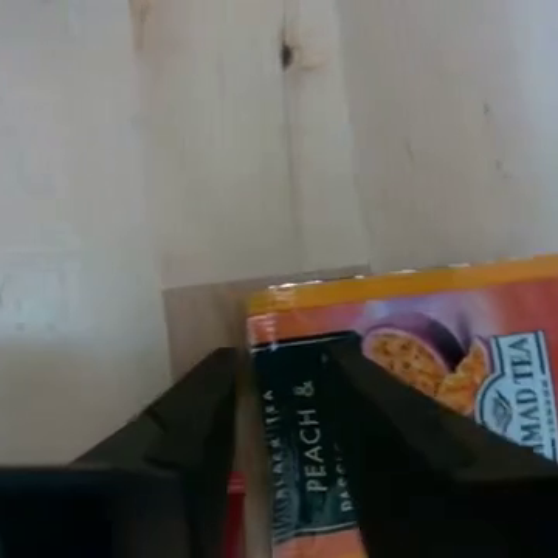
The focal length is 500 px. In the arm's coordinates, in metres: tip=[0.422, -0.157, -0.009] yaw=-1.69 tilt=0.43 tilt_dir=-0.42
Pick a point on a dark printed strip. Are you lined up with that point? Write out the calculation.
Dark printed strip: at (285, 419)
Going straight down, the gripper lands at: (285, 371)
Offset right in the image ≈ -0.004 m
Offset up in the image ≈ -0.007 m
Image right, in the arm's axes = (cos(yaw), sin(yaw)) = (cos(-1.69), sin(-1.69)) = (-0.119, -0.993)
Image up, in the arm's axes = (-sin(yaw), cos(yaw)) = (0.993, -0.119)
Move = offset right · image right + offset up · image up = -0.004 · (-0.119, -0.993) + (-0.007) · (0.993, -0.119) = (-0.006, 0.005) m
Goal = tip + move = (0.422, -0.157) + (-0.006, 0.005) = (0.416, -0.152) m
Length of the move = √((-0.006)² + 0.005²) = 0.008 m
Lined up (within 0.02 m)? 0.008 < 0.02, so yes
